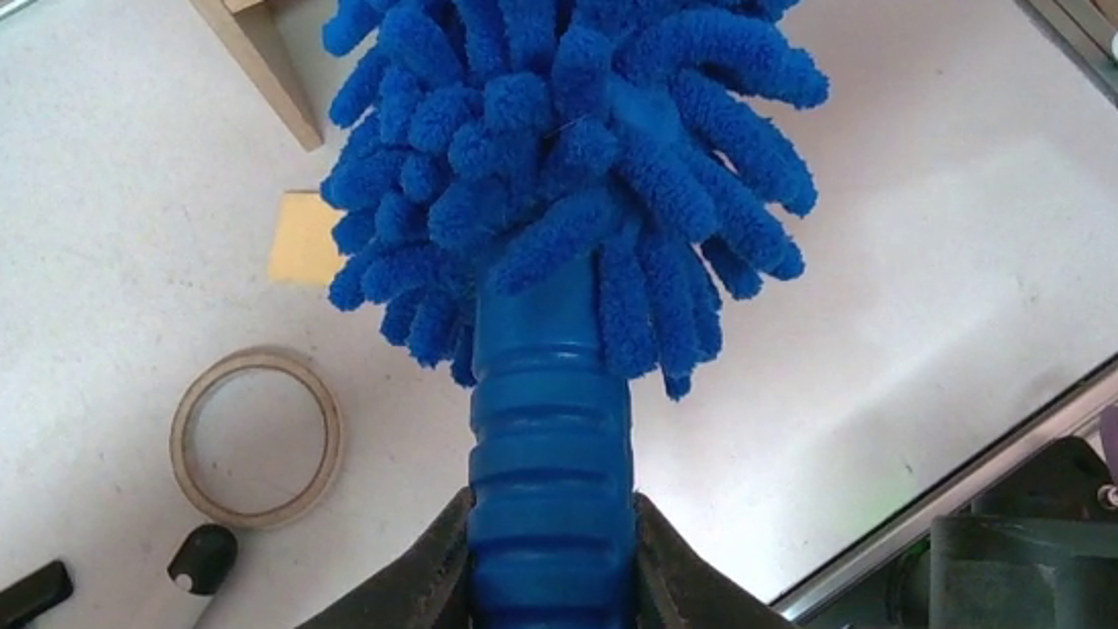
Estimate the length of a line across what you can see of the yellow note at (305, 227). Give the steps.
True span: about 5.1 cm
Edges: (305, 192), (305, 281)
Apparent span = 281 - 192 = 89 px
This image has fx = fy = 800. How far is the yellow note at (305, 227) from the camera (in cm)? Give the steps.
Distance from the camera = focal length * true span / apparent span = 800 * 5.1 / 89 = 45.8 cm
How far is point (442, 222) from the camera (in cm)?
12.0
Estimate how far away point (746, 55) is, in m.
0.121
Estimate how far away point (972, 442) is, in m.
0.400
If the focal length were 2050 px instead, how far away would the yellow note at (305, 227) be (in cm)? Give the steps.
Distance from the camera = focal length * true span / apparent span = 2050 * 5.1 / 89 = 117.5 cm
